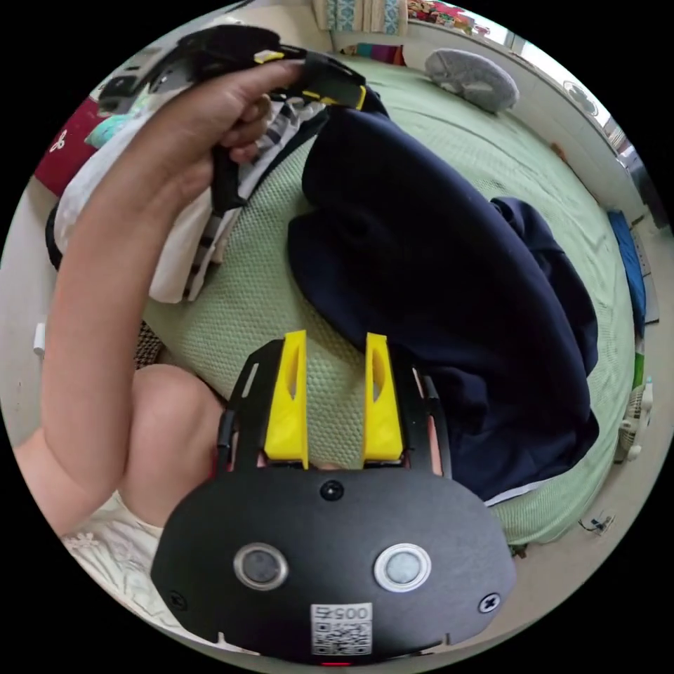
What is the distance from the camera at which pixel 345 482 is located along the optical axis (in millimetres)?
46

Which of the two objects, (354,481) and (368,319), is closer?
(354,481)

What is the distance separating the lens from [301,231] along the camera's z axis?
0.20 m

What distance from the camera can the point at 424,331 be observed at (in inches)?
6.77

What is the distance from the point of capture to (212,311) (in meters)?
0.21

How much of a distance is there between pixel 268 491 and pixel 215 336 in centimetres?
21.9

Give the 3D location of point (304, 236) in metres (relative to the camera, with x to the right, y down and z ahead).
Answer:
(-0.039, -0.115, 0.197)

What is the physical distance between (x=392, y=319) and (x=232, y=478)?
16.7cm

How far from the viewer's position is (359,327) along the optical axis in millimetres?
179

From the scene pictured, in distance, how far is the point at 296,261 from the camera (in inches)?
7.61

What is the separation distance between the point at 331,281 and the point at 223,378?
0.17 meters

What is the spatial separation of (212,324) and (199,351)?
0.04 m

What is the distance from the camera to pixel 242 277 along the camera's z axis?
21.0 centimetres

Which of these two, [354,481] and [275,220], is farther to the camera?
[275,220]

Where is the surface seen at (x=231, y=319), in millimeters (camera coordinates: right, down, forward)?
(-128, -25, 211)

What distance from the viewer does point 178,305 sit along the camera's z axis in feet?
0.72

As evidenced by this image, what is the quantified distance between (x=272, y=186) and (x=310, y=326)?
20.2 centimetres

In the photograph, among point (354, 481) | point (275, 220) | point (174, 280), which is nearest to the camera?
point (354, 481)

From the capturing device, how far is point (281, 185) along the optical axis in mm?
206

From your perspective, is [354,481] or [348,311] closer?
[354,481]

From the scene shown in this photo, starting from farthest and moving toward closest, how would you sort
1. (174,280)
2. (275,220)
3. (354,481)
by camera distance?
1. (275,220)
2. (174,280)
3. (354,481)

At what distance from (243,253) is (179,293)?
3.61 inches

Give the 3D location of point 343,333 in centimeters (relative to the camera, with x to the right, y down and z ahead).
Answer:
(0.4, -0.7, 18.0)
